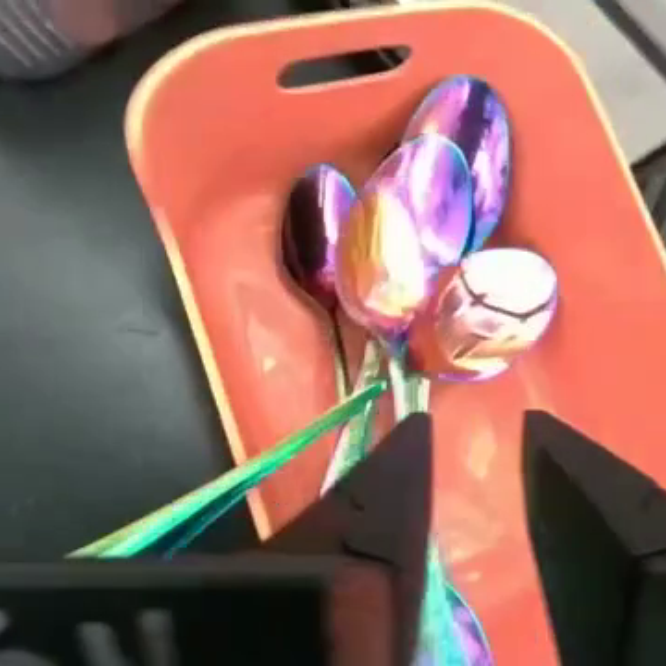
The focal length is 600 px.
Prompt: Which side of the iridescent spoon at pixel [317, 209] do I put my fingers on to slide it closer to the gripper, right or left, in the camera view?
Response: left

Prompt: If the orange bin at pixel [226, 130] slid sideways at a constant speed, which way, right or left, would get it out of the photo later?
Response: right

Prompt: Seen from the wrist camera, if a straight sideways move brings the gripper against the iridescent spoon at pixel [317, 209], which side of the iridescent spoon at pixel [317, 209], left or right, stays untouched?
Response: left

